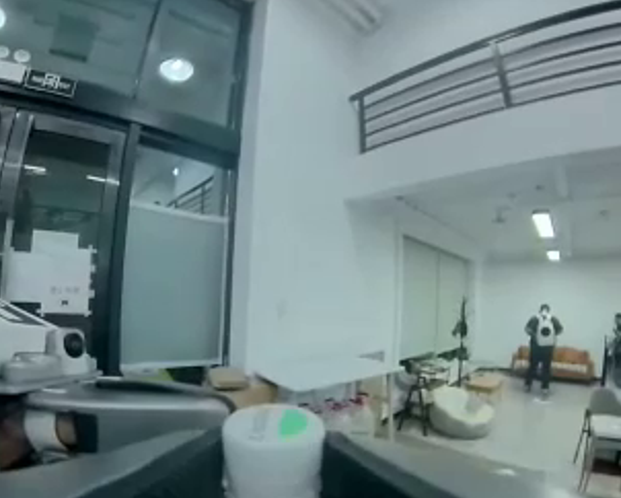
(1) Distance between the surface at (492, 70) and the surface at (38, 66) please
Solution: 3.77 metres
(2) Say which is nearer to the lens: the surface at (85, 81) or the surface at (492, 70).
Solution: the surface at (85, 81)
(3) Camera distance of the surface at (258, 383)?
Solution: 2.09 metres
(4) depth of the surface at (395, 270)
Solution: 4.08 metres
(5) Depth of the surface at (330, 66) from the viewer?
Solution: 3.46 metres
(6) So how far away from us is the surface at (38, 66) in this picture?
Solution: 1.64 metres
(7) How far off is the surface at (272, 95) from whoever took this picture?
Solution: 2.82 metres
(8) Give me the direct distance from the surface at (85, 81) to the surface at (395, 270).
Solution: 3.91 metres
